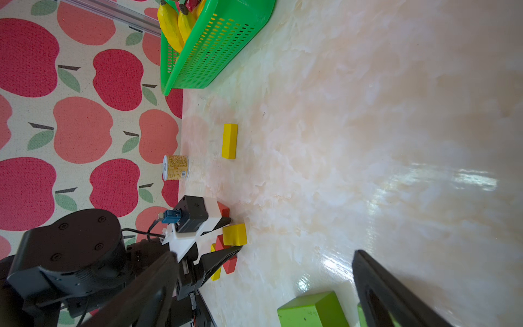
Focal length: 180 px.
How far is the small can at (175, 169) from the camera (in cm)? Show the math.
True span ≈ 7.3 cm
Endpoints: (175, 155), (175, 179)
Span in pixels = 179 − 155 = 24 px
Depth = focal length × true span ÷ span in pixels = 180 × 7.3 ÷ 24 = 54.8 cm
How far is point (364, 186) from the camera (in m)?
0.158
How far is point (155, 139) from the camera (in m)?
0.703
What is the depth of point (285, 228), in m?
0.232
